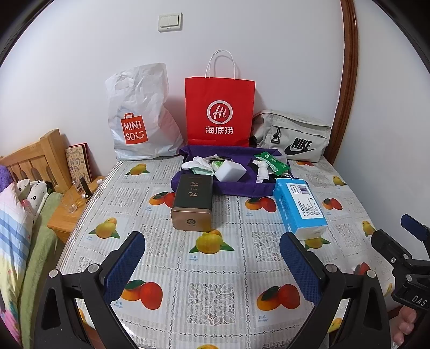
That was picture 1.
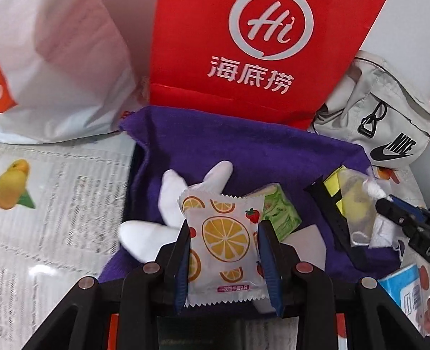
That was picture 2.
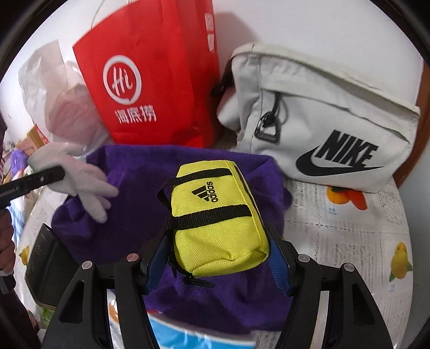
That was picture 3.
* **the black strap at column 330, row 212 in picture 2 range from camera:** 23.6 cm
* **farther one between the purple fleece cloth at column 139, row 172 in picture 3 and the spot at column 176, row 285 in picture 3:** the purple fleece cloth at column 139, row 172 in picture 3
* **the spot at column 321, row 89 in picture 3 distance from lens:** 13.7 cm
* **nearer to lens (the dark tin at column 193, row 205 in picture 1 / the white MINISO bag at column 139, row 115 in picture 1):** the dark tin
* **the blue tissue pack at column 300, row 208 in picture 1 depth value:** 32.1 cm
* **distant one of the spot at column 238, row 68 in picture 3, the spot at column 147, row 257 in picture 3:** the spot at column 238, row 68 in picture 3
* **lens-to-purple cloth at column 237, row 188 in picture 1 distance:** 41.2 cm
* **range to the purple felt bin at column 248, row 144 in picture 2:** 27.1 cm
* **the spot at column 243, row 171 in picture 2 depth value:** 25.5 cm
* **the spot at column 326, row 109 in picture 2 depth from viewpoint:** 29.5 cm
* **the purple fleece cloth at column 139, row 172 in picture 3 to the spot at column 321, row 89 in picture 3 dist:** 29.3 cm
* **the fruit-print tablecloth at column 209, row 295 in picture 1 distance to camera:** 23.7 cm
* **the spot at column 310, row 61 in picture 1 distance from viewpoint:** 45.6 cm
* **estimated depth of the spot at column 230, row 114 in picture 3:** 22.2 cm
